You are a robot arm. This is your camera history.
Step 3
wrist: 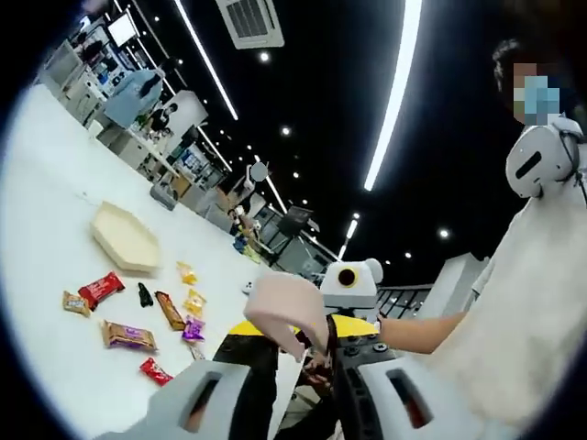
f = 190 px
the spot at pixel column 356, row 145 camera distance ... 8.6 ft.
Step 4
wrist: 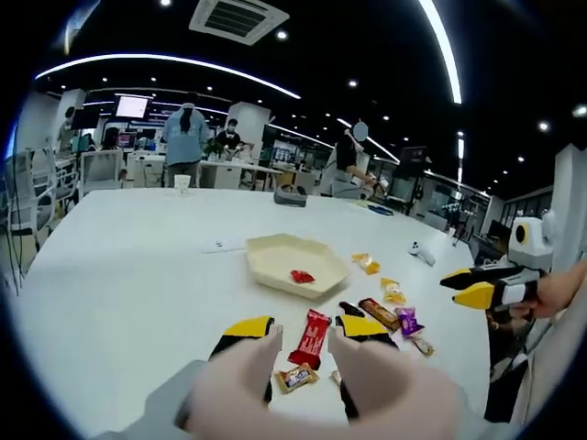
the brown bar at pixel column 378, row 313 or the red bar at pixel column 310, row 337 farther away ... The brown bar.
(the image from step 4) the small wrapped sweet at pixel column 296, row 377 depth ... 0.5 ft.
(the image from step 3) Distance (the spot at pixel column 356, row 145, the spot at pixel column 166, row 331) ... 9.7 ft.
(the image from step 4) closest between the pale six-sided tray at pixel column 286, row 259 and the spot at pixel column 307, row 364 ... The spot at pixel column 307, row 364.
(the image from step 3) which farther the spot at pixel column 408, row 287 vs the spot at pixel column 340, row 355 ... The spot at pixel column 408, row 287.
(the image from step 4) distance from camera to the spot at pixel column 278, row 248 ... 1.5 ft.
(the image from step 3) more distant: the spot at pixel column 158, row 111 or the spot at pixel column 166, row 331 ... The spot at pixel column 158, row 111.
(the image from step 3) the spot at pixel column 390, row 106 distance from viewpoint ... 4.6 ft.
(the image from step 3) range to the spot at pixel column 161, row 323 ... 0.8 ft.
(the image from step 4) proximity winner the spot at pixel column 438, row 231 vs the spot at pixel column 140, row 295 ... The spot at pixel column 140, row 295.
